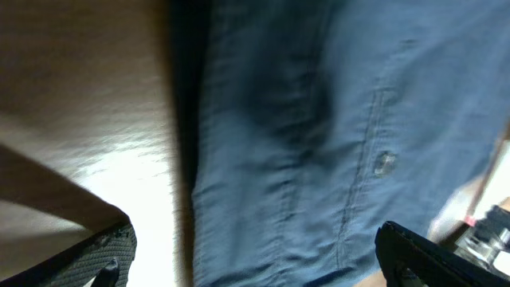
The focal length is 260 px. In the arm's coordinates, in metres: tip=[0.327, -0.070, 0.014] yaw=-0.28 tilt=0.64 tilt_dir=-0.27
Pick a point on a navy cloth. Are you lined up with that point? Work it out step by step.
Navy cloth: at (355, 99)
Where the gripper would land if lowered vertically: (219, 200)
Gap right in the image ≈ 0.088 m
Gap up in the image ≈ 0.031 m
Image right, in the arm's axes = (cos(yaw), sin(yaw)) = (cos(-0.28), sin(-0.28)) = (0.961, -0.276)
Image up, in the arm's axes = (-sin(yaw), cos(yaw)) = (0.276, 0.961)
Move = gap right × image right + gap up × image up = 0.088 × (0.961, -0.276) + 0.031 × (0.276, 0.961) = (0.093, 0.006) m
Goal = tip + move = (0.327, -0.070) + (0.093, 0.006) = (0.420, -0.064) m
Distance to move = √(0.093² + 0.006²) = 0.093 m
Lined up (within 0.02 m)? 0.093 ≥ 0.02, so no
